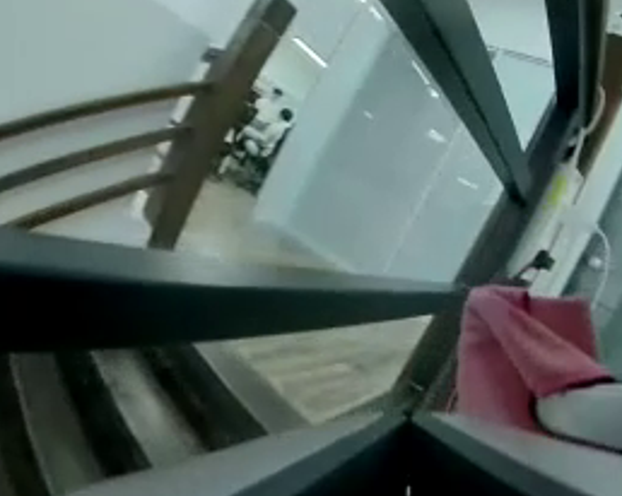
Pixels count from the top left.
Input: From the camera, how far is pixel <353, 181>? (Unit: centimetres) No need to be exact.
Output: 306 centimetres
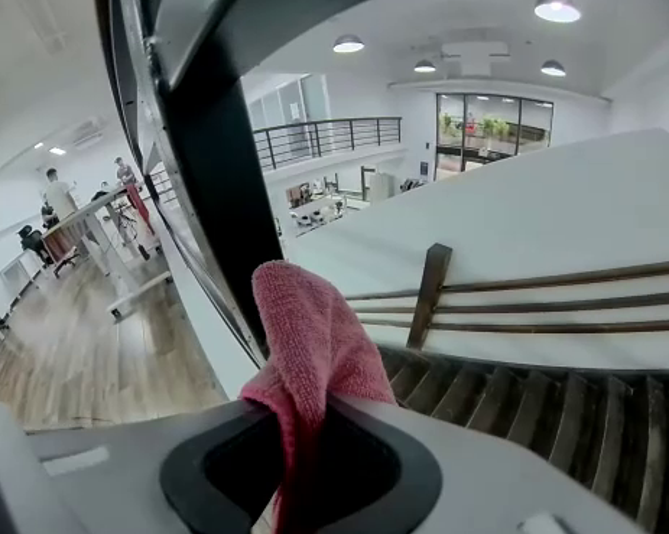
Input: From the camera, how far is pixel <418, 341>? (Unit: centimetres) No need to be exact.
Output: 190 centimetres
